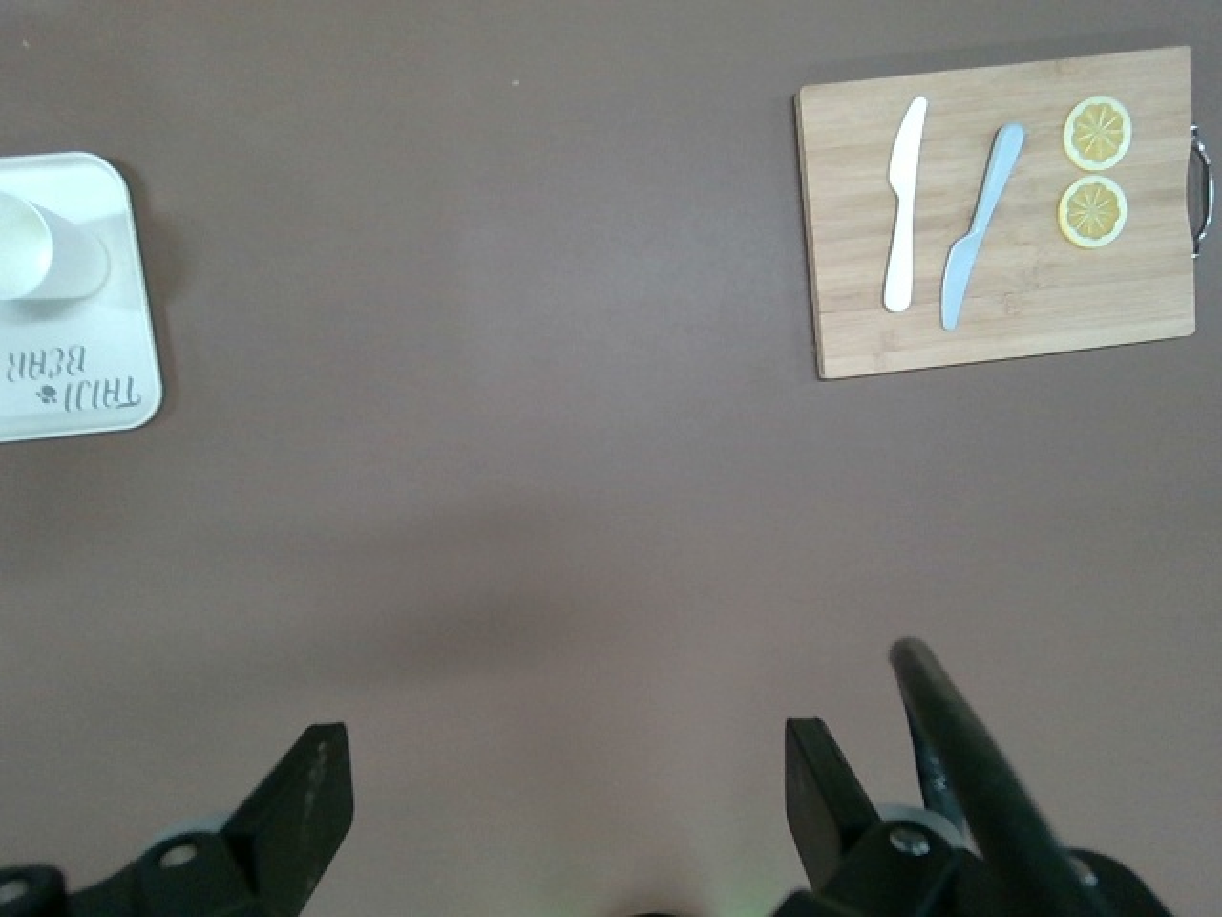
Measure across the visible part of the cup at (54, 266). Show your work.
Physical span ≈ 6.5 cm
Endpoints: (54, 213), (54, 298)
Apparent span = 298 - 213 = 85 px
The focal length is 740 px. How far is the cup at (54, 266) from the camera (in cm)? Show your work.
Distance = focal length × physical span / apparent span = 740 × 6.5 / 85 = 56.6 cm
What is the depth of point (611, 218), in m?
0.612
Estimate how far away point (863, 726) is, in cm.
67.1
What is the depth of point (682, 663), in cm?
65.7
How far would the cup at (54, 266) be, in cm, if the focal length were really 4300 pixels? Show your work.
Distance = focal length × physical span / apparent span = 4300 × 6.5 / 85 = 328.8 cm
